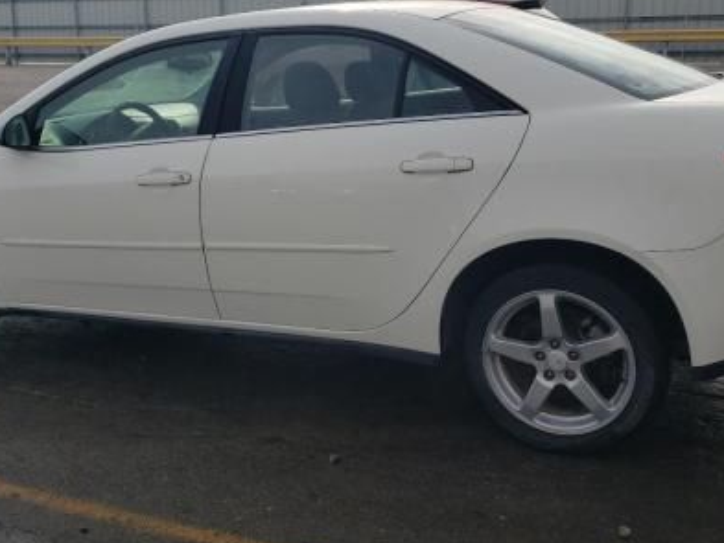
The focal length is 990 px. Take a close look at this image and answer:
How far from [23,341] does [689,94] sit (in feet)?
11.7

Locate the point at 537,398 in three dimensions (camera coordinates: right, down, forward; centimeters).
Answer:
(64, 46, 366)

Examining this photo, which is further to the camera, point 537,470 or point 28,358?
point 28,358

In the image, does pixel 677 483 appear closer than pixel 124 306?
Yes

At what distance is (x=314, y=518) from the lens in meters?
3.33

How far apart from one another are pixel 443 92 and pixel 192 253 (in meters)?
1.26

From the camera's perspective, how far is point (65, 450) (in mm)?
3917

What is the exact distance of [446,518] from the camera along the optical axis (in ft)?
10.8

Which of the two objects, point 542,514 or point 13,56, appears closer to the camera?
point 542,514

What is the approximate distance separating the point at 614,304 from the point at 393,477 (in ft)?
3.27

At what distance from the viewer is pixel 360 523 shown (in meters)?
3.29

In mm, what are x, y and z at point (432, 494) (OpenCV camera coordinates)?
(241, 767, 3460)

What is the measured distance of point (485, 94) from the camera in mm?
3575

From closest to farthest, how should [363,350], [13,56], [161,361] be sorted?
[363,350], [161,361], [13,56]

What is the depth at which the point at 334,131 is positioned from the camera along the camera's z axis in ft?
12.5

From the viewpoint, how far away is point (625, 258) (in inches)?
134

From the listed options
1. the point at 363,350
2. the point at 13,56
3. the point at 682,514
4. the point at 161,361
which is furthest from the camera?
the point at 13,56

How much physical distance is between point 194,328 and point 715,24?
2501cm

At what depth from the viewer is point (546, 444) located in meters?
3.68

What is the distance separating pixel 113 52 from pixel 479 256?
1.98 meters

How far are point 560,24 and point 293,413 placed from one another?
6.66ft

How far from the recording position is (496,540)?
3159mm

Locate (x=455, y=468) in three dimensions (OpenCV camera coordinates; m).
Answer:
(0.34, 0.71, 3.64)
